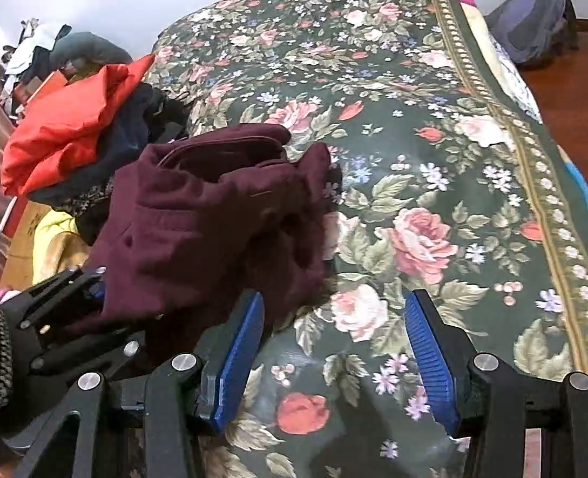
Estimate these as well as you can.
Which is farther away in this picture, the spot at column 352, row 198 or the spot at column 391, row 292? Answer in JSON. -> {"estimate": "spot at column 352, row 198"}
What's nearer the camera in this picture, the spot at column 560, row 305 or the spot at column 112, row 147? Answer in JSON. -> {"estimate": "spot at column 560, row 305"}
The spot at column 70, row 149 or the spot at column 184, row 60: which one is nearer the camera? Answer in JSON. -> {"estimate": "spot at column 70, row 149"}
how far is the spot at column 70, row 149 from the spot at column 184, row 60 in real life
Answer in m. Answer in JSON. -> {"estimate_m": 0.376}
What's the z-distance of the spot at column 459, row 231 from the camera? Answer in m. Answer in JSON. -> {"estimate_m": 0.212}
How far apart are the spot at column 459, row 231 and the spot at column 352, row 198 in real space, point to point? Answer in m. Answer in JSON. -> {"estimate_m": 0.087}
